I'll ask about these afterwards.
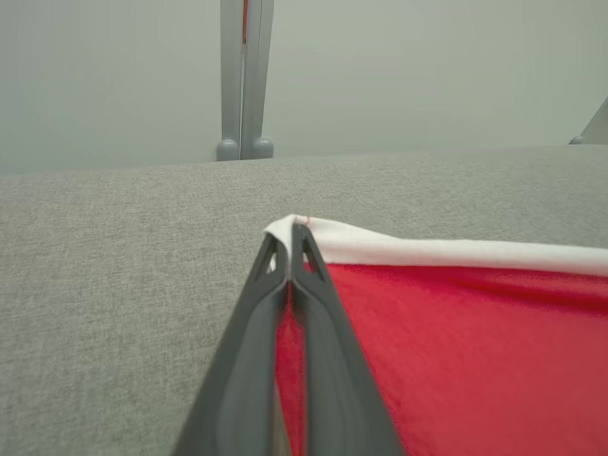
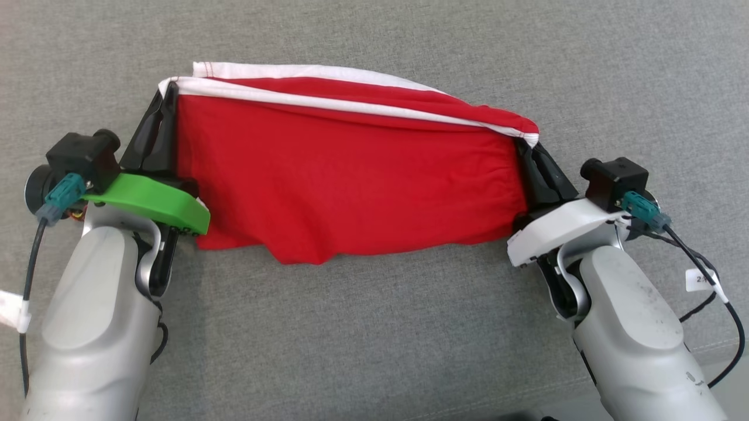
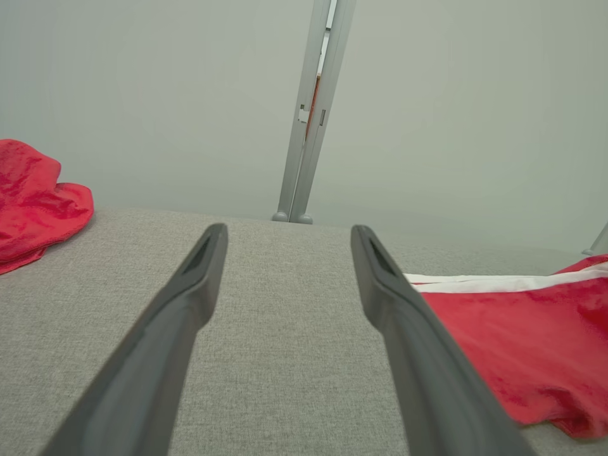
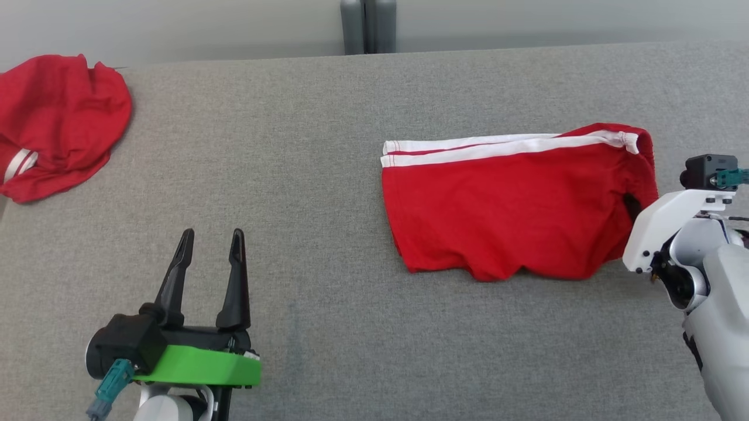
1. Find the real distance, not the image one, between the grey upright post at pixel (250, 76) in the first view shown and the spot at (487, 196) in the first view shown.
roughly 0.389 meters
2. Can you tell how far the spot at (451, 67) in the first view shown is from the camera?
roughly 0.600 meters
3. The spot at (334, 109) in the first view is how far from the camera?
roughly 0.570 meters
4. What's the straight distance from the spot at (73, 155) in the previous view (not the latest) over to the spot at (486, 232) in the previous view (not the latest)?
roughly 1.077 meters
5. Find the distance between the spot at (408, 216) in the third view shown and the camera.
roughly 0.849 meters
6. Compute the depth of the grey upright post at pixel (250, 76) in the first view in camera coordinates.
roughly 0.480 meters
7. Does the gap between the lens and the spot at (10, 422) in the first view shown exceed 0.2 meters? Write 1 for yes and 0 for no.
0
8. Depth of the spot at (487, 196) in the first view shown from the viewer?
roughly 0.255 meters
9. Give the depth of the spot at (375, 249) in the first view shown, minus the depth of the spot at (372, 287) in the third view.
0.081 meters
